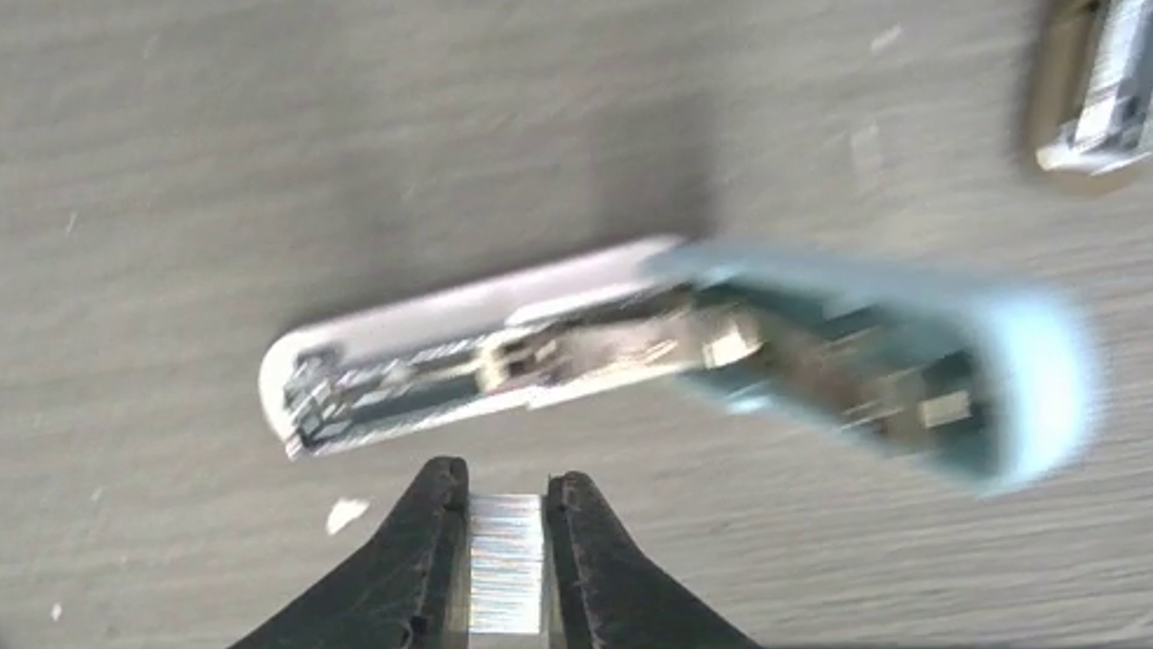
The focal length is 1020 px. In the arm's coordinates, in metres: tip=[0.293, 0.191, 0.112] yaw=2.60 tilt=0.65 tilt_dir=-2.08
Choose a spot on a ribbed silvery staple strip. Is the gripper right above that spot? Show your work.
Ribbed silvery staple strip: pixel (502, 528)
Where the gripper would land: (523, 381)
Gap right in the picture ≈ -0.001 m
Gap up in the picture ≈ -0.003 m
Picture right, in the arm's axes = (cos(yaw), sin(yaw)) = (cos(2.60), sin(2.60)) = (-0.857, 0.516)
Picture up, in the arm's axes = (-sin(yaw), cos(yaw)) = (-0.516, -0.857)
Move = gap right × picture right + gap up × picture up = -0.001 × (-0.857, 0.516) + (-0.003) × (-0.516, -0.857) = (0.002, 0.002) m
New position = tip + move = (0.293, 0.191) + (0.002, 0.002) = (0.295, 0.193) m
Distance to move = √(0.002² + 0.002²) = 0.003 m
Lined up (within 0.02 m)? 0.003 < 0.02, so yes
